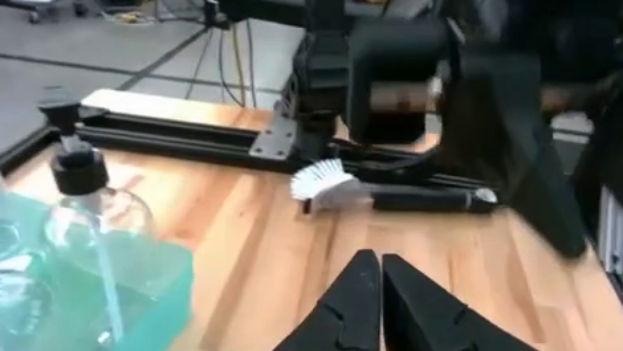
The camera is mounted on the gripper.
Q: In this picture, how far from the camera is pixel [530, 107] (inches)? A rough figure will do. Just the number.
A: 6
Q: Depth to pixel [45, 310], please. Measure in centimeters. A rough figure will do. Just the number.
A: 39
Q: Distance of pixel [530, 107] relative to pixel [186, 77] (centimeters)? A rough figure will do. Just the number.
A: 297
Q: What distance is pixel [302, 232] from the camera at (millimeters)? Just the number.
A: 490
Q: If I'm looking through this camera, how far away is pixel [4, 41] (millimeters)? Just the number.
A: 3252
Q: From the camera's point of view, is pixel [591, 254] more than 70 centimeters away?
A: No.
